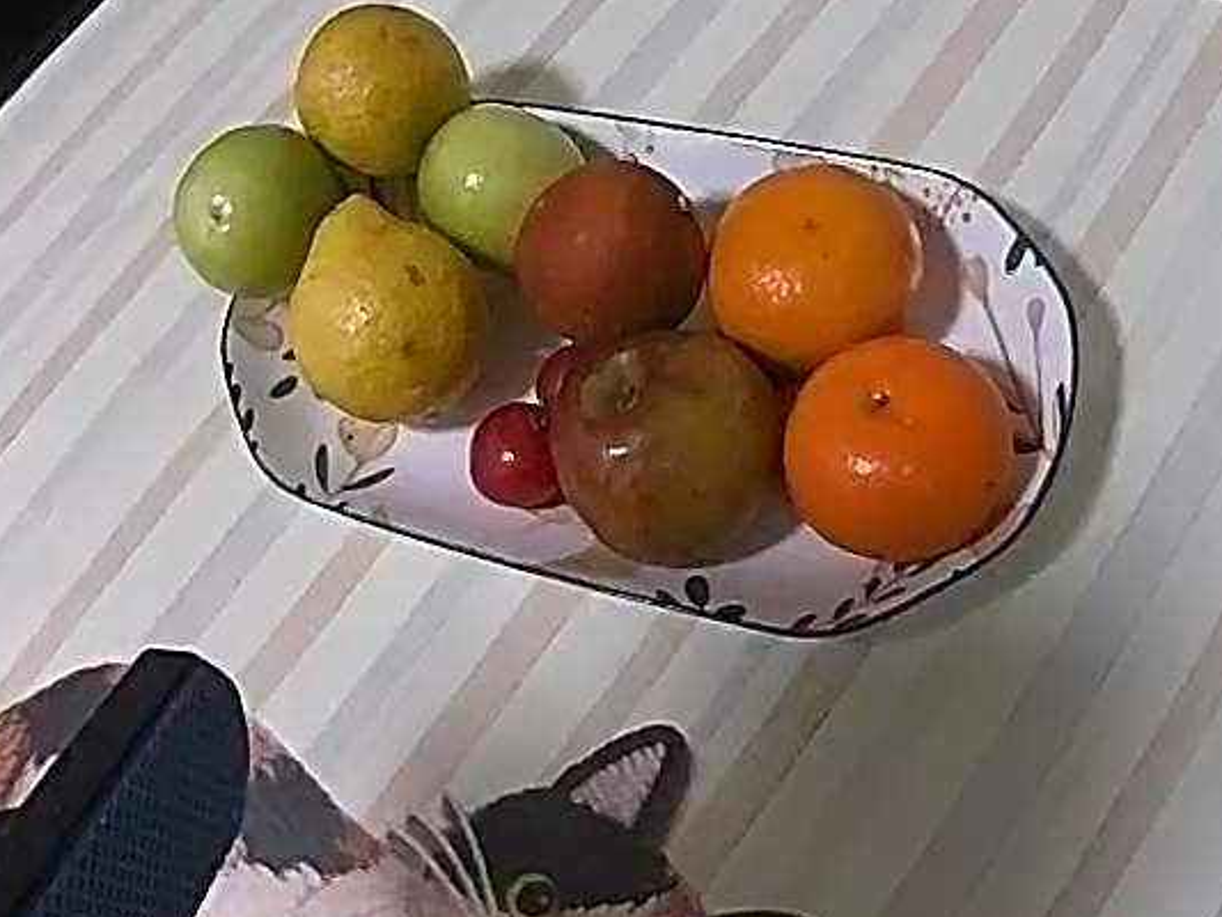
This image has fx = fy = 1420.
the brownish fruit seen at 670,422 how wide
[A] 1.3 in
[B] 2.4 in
[B]
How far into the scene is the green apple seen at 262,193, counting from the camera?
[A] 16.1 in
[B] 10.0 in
[A]
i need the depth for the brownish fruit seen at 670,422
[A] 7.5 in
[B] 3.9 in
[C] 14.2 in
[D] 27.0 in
[C]
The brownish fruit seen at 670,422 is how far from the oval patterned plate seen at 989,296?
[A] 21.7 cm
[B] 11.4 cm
[B]
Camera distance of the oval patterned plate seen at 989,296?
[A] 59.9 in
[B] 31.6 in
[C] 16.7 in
[C]
